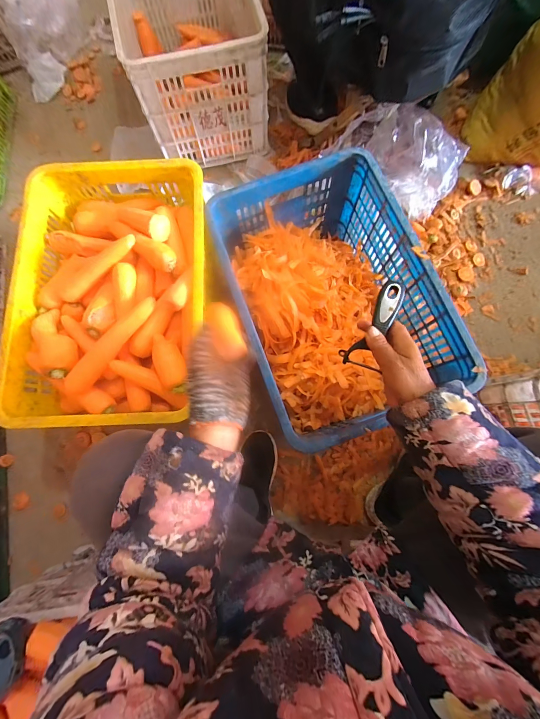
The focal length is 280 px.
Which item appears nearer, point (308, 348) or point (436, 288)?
point (436, 288)

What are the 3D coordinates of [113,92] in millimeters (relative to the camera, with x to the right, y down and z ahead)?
(-509, -864, 900)

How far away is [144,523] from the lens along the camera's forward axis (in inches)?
10.75

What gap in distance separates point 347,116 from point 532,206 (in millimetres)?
518

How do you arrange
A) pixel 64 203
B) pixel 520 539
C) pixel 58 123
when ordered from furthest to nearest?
pixel 58 123 > pixel 64 203 > pixel 520 539

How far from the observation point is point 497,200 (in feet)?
2.386

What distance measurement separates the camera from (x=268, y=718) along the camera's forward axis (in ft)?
0.508

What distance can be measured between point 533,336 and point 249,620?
847 mm

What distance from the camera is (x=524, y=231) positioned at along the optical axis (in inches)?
27.67

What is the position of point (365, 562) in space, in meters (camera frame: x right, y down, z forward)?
(0.129, 0.274, 0.376)

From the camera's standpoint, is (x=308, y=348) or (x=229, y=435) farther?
(x=308, y=348)

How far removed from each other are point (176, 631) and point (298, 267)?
1.855 ft

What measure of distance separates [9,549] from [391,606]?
90.5cm

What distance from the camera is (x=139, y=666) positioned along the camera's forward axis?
0.588ft

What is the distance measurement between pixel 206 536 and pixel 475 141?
1.042 m

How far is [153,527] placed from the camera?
269 mm

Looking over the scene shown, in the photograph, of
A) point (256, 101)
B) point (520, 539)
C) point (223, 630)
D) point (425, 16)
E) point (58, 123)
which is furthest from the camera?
point (58, 123)

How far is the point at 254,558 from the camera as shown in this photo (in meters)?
0.377

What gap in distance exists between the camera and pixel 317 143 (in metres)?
0.802

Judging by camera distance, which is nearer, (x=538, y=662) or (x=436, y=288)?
(x=538, y=662)

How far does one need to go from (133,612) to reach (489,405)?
682 mm

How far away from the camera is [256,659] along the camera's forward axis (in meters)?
0.190

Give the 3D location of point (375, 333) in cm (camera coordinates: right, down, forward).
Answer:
(13.1, -3.2, 34.6)
